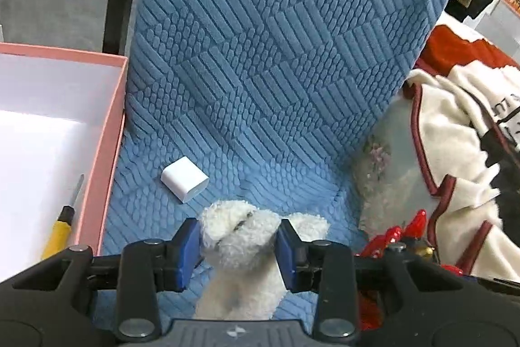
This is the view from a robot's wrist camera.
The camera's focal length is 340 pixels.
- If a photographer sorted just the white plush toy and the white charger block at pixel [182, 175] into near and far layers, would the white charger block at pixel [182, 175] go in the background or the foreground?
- the background
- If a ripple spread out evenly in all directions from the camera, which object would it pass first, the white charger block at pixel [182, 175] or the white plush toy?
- the white plush toy
